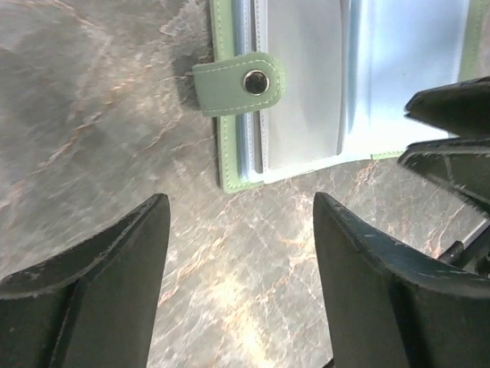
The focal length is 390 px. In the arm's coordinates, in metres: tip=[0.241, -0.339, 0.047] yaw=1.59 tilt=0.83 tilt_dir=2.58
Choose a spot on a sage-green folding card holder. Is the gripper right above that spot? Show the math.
Sage-green folding card holder: at (234, 94)
Spot straight below the gripper: (195, 178)
Error right in the image ≈ 0.005 m
Error up in the image ≈ 0.041 m
Image right, in the arm's axes = (cos(yaw), sin(yaw)) = (cos(1.59), sin(1.59)) = (-0.019, 1.000)
Image up, in the arm's axes = (-sin(yaw), cos(yaw)) = (-1.000, -0.019)
Move = error right * image right + error up * image up = 0.005 * (-0.019, 1.000) + 0.041 * (-1.000, -0.019) = (-0.041, 0.004) m
Goal = tip + move = (0.241, -0.339) + (-0.041, 0.004) = (0.200, -0.335) m
Distance to move = sqrt((-0.041)^2 + 0.004^2) = 0.041 m
Lined up (within 0.02 m)? 0.041 >= 0.02, so no
